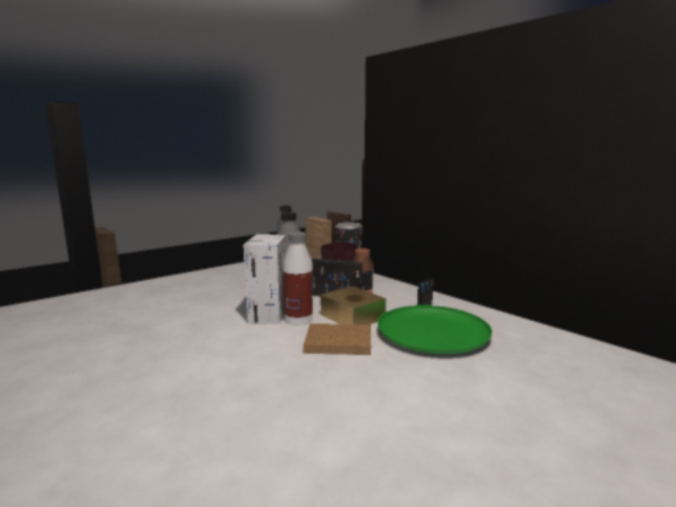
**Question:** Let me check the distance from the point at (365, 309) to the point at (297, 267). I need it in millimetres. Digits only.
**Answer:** 139

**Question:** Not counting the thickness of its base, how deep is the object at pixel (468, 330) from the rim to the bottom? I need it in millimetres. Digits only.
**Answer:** 15

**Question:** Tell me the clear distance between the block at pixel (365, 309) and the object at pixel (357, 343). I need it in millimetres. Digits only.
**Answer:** 9

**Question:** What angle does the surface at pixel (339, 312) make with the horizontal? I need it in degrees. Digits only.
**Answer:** 89

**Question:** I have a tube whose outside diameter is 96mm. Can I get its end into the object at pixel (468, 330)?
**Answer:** yep

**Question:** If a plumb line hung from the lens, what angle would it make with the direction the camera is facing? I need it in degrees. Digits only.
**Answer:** 76

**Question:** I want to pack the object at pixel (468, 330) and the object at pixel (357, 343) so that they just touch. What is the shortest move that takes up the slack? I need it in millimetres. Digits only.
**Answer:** 11

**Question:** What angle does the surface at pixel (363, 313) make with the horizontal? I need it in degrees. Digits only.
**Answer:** 89

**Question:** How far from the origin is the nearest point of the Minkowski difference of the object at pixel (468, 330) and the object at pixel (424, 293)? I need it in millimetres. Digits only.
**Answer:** 10

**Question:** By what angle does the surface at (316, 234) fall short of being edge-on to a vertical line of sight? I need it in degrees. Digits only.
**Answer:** 0

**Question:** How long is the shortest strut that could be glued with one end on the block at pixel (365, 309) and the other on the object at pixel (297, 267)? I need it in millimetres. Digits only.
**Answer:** 21

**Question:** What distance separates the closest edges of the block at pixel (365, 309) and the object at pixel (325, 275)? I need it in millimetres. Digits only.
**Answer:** 28

